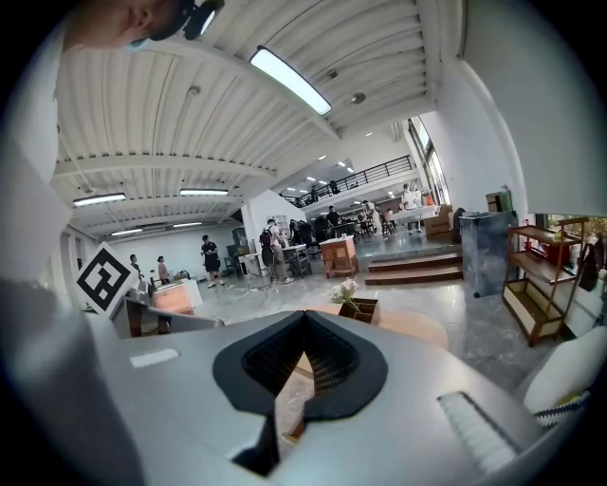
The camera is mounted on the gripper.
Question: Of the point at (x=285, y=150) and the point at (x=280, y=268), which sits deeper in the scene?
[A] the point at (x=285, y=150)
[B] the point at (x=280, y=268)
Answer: B

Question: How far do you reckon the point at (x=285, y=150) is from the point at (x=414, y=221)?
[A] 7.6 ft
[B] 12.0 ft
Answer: B

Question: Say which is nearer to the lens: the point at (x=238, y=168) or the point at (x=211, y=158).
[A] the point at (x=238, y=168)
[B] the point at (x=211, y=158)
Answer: B

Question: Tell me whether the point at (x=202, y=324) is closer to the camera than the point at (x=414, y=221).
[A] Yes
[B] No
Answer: A

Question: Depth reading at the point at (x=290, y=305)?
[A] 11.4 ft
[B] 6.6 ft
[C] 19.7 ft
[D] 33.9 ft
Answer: B

